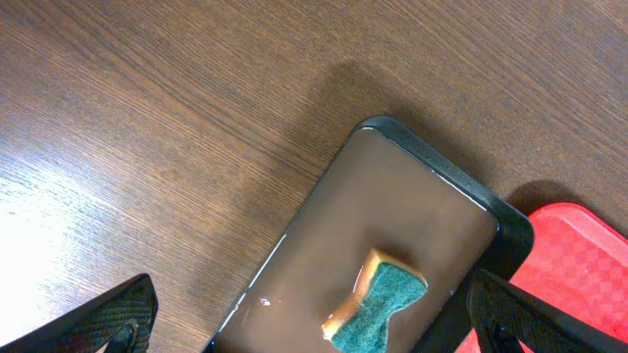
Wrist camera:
Find the real distance, not the image one, between the surface at (48,108) and the surface at (293,22). (in cm) Format: JSON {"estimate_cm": 21.1}
Find the real distance, not the image one, between the surface at (540,84) and the surface at (215,136). (in cm) Format: JSON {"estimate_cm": 30.0}
Find the real distance, not the image one, between the surface at (604,314) and the surface at (64,273). (in cm) Format: JSON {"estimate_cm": 52.9}
I want to know how far the surface at (540,84) is from the camera. (in cm) Format: JSON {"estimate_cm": 29.4}
Tell me how far into the scene the surface at (48,108) sits, measured from the camera. (in cm) Format: JSON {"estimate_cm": 25.5}
